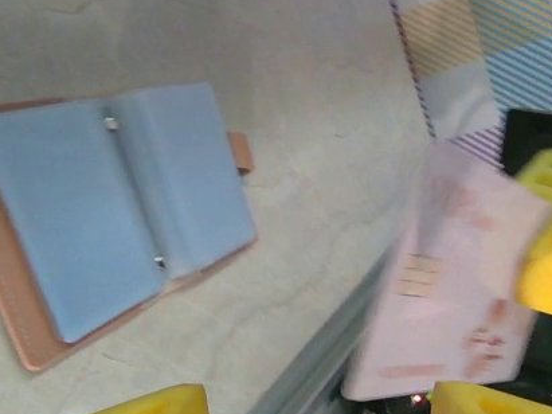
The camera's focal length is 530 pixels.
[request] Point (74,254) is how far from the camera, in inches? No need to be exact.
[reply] 9 inches
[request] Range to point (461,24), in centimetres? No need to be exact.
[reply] 65 centimetres
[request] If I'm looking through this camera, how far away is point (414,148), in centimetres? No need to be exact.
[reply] 60 centimetres
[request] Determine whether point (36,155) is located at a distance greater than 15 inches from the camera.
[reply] No
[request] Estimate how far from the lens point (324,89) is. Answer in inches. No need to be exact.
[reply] 18 inches
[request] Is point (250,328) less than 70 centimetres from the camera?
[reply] Yes
